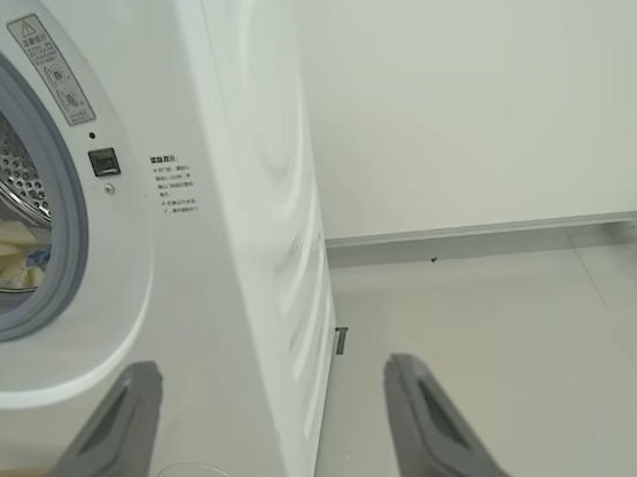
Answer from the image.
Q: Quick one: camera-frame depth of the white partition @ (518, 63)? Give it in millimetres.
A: Looks like 978 mm.
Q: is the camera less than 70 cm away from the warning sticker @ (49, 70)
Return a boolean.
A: true
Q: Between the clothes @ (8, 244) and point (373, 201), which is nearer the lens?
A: The clothes @ (8, 244).
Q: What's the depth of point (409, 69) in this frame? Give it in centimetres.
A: I'd say 98.3 cm.
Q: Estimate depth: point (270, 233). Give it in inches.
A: I'd say 22.1 in.
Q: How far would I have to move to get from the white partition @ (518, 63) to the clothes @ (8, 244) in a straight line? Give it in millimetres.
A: About 814 mm apart.
